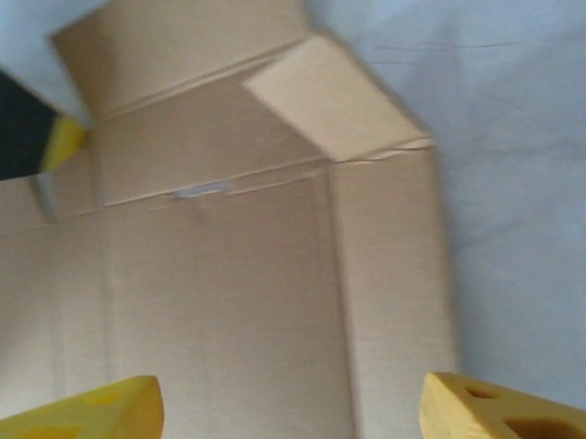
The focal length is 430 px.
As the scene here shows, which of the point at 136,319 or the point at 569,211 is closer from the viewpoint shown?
the point at 569,211

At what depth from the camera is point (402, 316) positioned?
17.6 centimetres

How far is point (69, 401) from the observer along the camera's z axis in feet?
0.25

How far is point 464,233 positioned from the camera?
0.548 feet

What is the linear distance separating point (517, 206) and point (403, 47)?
0.262 ft

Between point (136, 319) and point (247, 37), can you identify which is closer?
point (247, 37)

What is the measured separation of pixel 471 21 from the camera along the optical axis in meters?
0.17

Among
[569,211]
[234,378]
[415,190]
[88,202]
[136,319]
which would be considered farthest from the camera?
[88,202]

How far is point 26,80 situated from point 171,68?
5.45 inches

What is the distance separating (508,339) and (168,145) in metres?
0.19

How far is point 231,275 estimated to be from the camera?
215 millimetres

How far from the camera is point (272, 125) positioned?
20.8cm

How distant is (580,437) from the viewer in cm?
6.5

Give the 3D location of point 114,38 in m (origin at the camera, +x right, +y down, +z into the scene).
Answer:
(-0.108, -0.110, 0.260)

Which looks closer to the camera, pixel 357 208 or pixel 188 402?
pixel 357 208

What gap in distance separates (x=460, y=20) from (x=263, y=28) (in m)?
0.09

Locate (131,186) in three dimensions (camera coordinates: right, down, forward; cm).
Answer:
(-9.5, -1.9, 25.0)

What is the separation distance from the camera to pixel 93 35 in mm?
268

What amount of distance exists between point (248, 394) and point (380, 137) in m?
0.14

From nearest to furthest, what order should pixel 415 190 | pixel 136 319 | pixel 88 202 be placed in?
pixel 415 190 < pixel 136 319 < pixel 88 202

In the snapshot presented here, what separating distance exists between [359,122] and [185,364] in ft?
0.50

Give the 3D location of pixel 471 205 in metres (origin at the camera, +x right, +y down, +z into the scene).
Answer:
(0.069, -0.005, 0.166)

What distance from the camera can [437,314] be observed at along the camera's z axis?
170 millimetres
